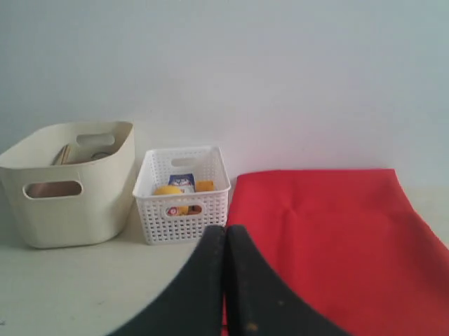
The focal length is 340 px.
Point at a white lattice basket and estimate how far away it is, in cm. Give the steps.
Pixel: (158, 224)
Edges: (135, 198), (228, 192)
Span in pixels = sqrt((228 - 135)**2 + (198 - 192)**2) = 93 px
Real span ~ 13.3 cm
Distance = focal length * real span / span in pixels = 340 * 13.3 / 93 = 48.6 cm
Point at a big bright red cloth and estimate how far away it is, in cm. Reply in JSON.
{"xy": [330, 237], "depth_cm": 52.7}
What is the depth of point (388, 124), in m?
0.652
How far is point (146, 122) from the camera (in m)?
0.698
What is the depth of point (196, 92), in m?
0.662
